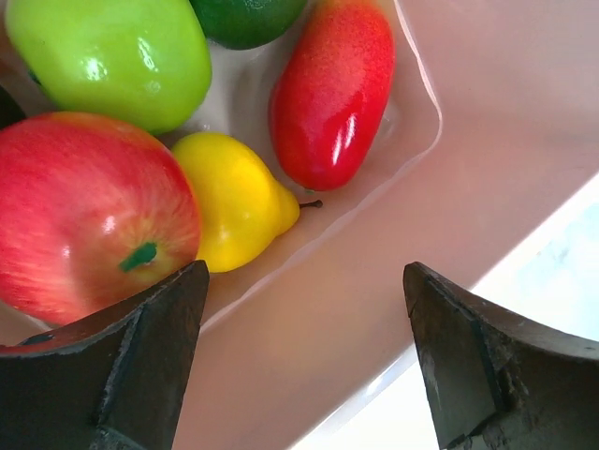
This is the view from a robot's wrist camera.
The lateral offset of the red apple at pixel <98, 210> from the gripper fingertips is 63 mm to the left.
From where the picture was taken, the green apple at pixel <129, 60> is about 124 mm away.
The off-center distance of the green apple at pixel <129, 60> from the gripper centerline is 61 mm to the left.
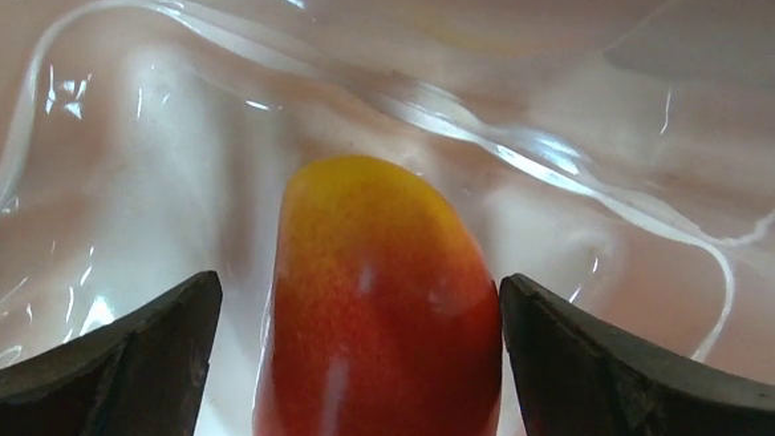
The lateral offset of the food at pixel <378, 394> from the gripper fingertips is 4 mm to the right.
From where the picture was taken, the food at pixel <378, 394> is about 112 mm away.
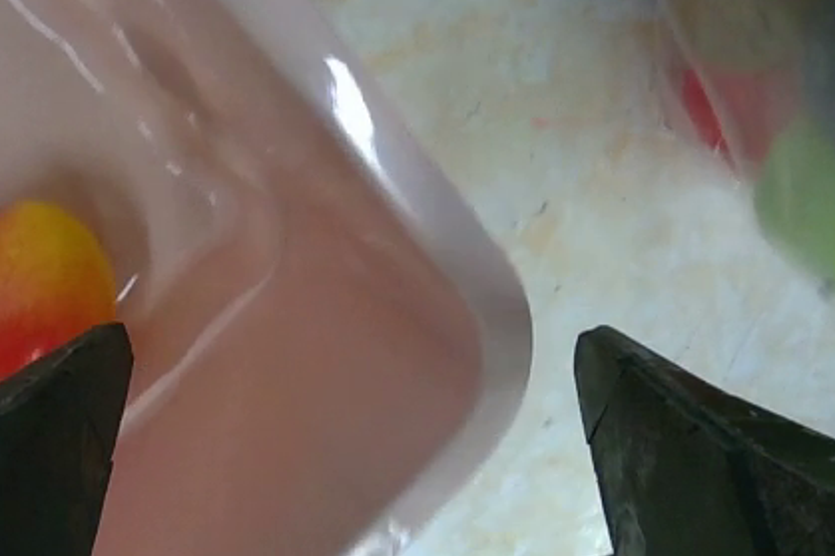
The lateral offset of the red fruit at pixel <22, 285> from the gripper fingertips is 89 mm to the left.
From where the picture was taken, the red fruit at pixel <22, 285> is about 208 mm away.
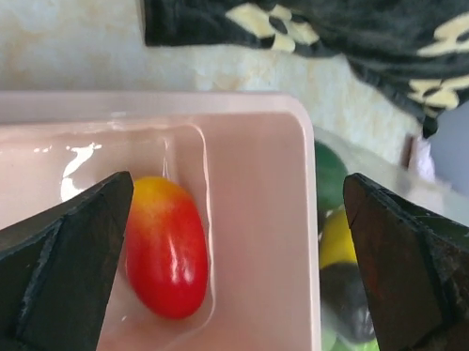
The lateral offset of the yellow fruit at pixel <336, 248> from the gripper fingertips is 95 mm to the right.
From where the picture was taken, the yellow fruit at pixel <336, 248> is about 352 mm away.
